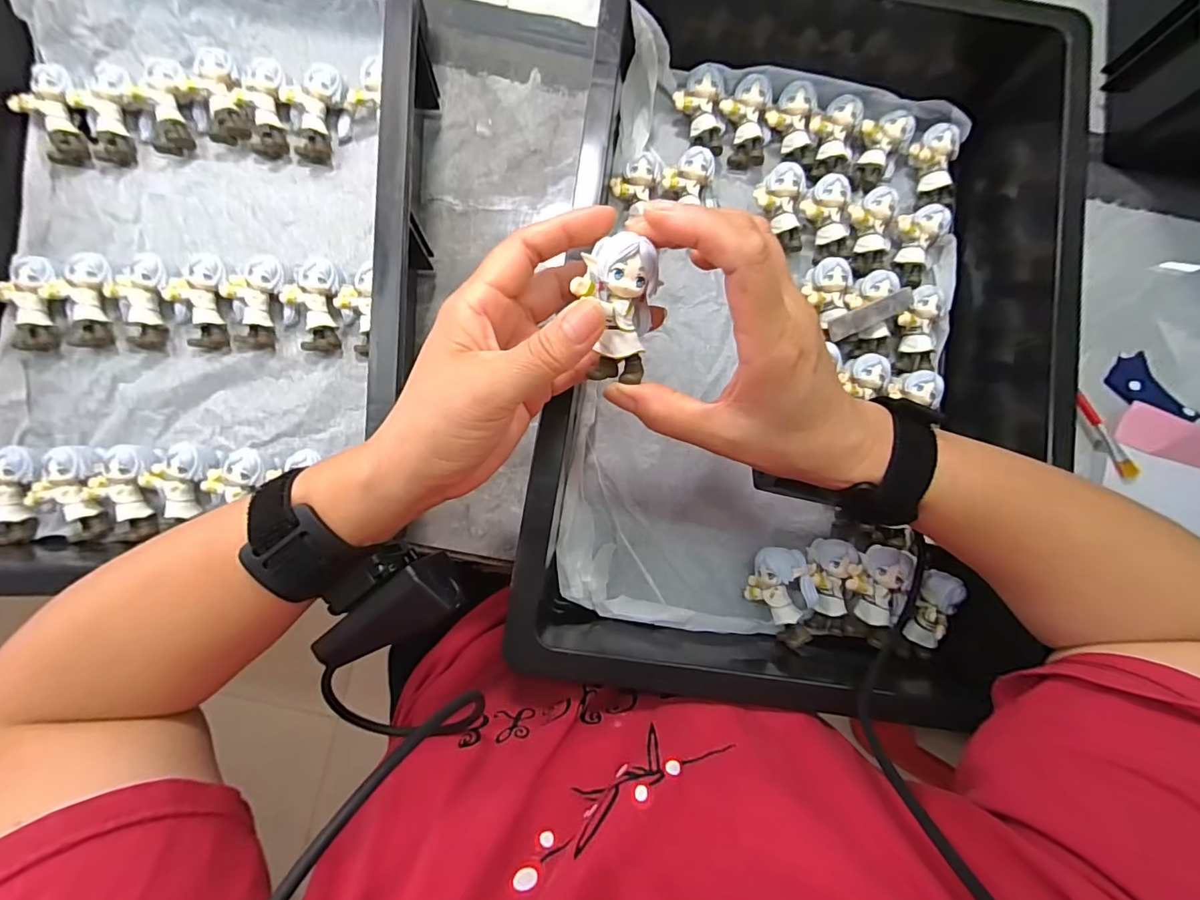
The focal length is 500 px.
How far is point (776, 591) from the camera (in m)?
0.325
